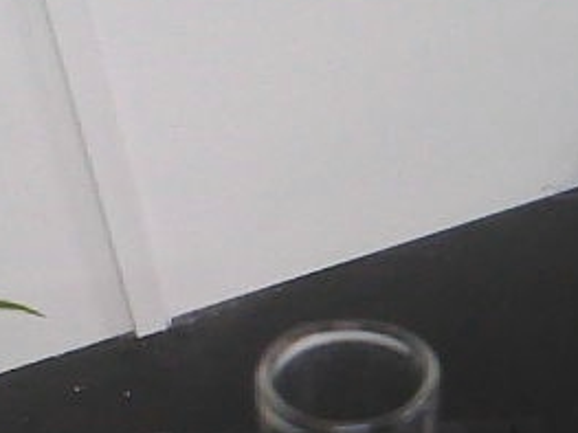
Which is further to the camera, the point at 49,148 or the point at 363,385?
the point at 49,148

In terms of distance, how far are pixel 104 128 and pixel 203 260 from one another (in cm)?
13.5

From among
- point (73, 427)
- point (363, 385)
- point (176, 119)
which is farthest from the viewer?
point (176, 119)

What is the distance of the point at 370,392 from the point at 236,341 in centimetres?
71.2

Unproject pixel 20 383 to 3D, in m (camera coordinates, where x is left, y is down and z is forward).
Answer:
(0.196, 0.123, 0.805)

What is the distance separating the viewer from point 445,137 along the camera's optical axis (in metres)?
0.886

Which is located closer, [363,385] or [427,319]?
[363,385]

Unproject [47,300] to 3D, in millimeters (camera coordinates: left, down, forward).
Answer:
(179, 62, 817)

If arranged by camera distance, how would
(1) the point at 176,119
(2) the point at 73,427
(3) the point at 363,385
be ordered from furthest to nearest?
1. (1) the point at 176,119
2. (2) the point at 73,427
3. (3) the point at 363,385

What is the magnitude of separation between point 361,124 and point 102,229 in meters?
0.217

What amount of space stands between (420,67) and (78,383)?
35.6cm

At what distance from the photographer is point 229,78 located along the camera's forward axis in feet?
2.638

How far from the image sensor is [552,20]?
2.889ft

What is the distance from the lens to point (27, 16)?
0.740 m

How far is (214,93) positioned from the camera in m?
0.804

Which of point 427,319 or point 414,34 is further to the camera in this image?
point 414,34

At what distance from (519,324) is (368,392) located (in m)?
0.683

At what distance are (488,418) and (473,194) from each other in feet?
0.940

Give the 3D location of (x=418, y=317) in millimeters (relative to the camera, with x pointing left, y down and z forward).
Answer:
(-96, 75, 794)

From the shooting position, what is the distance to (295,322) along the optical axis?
32.18 inches

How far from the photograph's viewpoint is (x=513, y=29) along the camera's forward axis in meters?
0.872

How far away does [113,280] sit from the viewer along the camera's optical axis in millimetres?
829

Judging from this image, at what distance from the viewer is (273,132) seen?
2.730 feet
